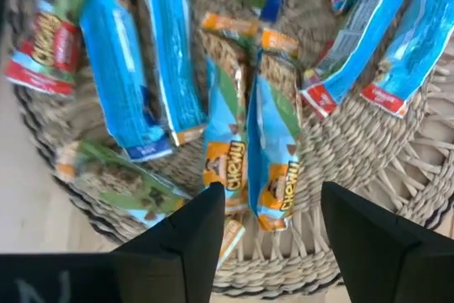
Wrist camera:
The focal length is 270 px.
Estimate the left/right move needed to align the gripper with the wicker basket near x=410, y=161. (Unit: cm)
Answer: Right: 10.6 centimeters.
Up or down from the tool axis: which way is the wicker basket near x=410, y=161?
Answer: Down.
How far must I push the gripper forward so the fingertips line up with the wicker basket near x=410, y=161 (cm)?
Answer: 9.0 centimeters.
